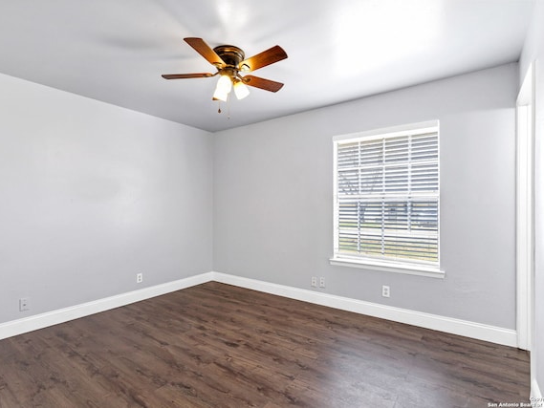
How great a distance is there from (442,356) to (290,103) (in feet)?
10.4

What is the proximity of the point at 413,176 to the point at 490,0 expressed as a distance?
66.8 inches

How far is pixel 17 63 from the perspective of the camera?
2575 millimetres

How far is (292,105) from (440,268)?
260 centimetres

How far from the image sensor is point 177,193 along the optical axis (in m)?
4.51

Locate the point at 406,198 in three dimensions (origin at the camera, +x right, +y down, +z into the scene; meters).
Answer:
(1.54, -0.07, 3.26)

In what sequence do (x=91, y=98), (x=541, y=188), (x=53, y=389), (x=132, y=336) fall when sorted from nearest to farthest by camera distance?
(x=541, y=188)
(x=53, y=389)
(x=132, y=336)
(x=91, y=98)

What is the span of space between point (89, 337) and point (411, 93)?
4.33 m

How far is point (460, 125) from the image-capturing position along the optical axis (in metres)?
2.92

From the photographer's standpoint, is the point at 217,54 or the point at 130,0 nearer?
the point at 130,0

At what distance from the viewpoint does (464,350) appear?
8.54ft

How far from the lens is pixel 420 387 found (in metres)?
2.09

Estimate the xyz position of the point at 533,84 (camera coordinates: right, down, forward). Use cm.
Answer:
(172, -79, 190)

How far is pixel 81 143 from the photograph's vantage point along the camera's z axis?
3.39 metres

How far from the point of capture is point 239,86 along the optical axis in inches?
94.6

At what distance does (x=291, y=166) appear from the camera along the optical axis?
163 inches

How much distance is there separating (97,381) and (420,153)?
372 cm

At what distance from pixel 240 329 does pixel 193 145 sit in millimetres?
3092

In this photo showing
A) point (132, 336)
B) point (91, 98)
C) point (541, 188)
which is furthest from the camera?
point (91, 98)

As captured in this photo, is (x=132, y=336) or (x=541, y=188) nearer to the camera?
(x=541, y=188)

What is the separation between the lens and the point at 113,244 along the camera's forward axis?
12.1 feet

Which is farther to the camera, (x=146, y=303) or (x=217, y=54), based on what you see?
(x=146, y=303)

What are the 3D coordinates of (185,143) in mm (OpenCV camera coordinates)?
(-1441, -1007, 4650)
